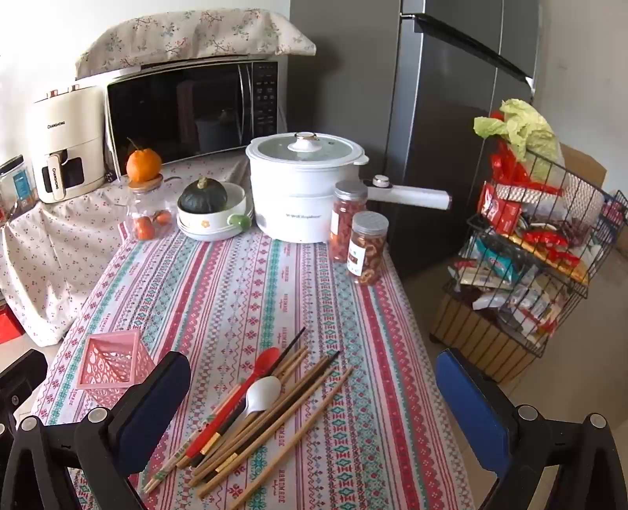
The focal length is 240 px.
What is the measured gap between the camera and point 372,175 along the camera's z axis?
2.599ft

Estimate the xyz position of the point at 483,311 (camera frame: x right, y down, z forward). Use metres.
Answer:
(0.415, 0.118, 0.616)

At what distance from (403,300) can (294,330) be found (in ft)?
0.661

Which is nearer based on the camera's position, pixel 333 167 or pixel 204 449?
pixel 204 449

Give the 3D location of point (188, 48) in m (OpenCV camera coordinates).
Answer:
(-0.300, -0.509, 0.491)

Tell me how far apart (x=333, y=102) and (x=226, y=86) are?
1.135ft

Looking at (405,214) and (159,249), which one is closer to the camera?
(159,249)

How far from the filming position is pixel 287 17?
0.812m

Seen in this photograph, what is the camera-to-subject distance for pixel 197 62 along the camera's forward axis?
541mm

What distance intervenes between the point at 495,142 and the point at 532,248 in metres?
0.702

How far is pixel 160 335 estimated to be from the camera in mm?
399

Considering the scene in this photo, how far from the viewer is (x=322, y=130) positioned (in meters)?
0.909

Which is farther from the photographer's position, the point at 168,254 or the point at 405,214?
the point at 405,214

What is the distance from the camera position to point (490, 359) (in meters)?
0.642

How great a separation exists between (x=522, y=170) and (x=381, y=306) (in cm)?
38.0

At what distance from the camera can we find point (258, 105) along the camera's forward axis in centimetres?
70.3

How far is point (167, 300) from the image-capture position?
0.459 metres

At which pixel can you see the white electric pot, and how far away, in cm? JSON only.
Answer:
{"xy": [302, 188], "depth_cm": 50.9}
